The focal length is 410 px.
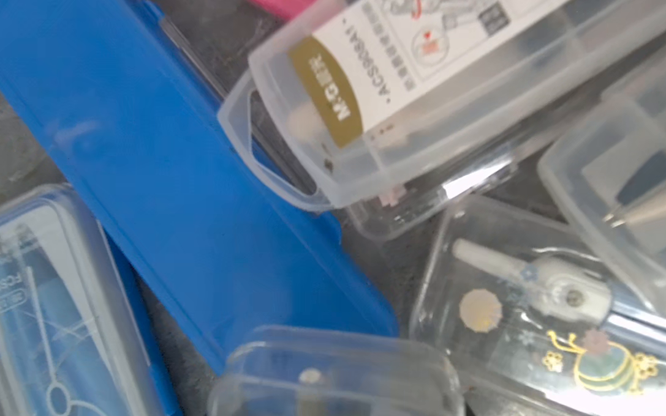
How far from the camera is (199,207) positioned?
4.58 inches

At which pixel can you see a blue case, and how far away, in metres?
[157, 180], 0.119 metres

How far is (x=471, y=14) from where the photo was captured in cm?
8.0

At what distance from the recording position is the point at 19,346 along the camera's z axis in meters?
0.132

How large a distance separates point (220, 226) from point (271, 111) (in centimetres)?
3.8

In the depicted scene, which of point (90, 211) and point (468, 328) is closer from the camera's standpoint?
point (468, 328)

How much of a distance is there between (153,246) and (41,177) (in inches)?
2.40

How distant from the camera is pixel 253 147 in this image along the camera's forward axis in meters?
0.100

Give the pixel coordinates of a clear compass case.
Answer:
(335, 388)

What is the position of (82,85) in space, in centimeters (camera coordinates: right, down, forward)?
(-7.4, -3.4, 12.1)

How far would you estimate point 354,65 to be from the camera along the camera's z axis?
0.279 feet

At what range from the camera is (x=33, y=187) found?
14.7 centimetres

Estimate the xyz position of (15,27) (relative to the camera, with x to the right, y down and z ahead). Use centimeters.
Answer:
(-9.6, -5.2, 12.4)

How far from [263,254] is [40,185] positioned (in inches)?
3.65

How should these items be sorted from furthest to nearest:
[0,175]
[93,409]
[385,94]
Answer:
1. [0,175]
2. [93,409]
3. [385,94]

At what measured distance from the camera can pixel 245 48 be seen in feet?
0.418

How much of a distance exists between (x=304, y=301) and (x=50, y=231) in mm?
85

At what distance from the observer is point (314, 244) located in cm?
10.9

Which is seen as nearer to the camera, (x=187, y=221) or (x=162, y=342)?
(x=187, y=221)
